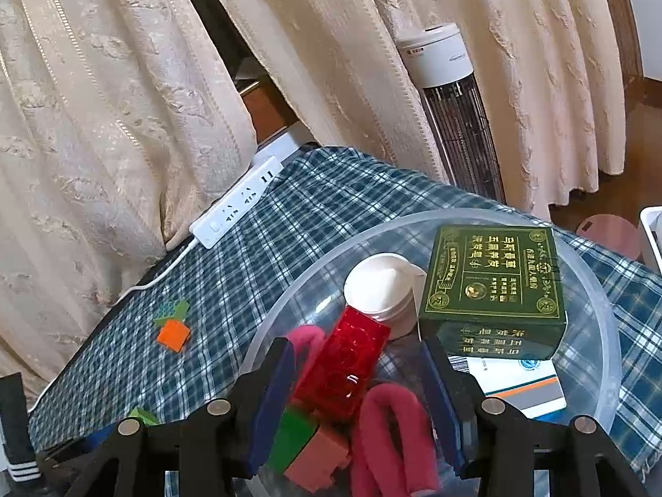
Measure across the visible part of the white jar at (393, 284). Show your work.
Actual span ~ 4.6 cm
Edges: (368, 316), (411, 263)
Span in the image = sqrt((411 - 368)**2 + (316 - 263)**2) = 68 px
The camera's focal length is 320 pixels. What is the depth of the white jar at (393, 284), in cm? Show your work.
Distance from the camera = focal length * actual span / span in the image = 320 * 4.6 / 68 = 21.6 cm
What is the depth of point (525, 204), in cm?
86.5
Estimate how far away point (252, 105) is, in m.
0.523
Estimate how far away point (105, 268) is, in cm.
46.6
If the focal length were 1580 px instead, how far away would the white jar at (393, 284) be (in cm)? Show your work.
Distance from the camera = focal length * actual span / span in the image = 1580 * 4.6 / 68 = 106.9 cm
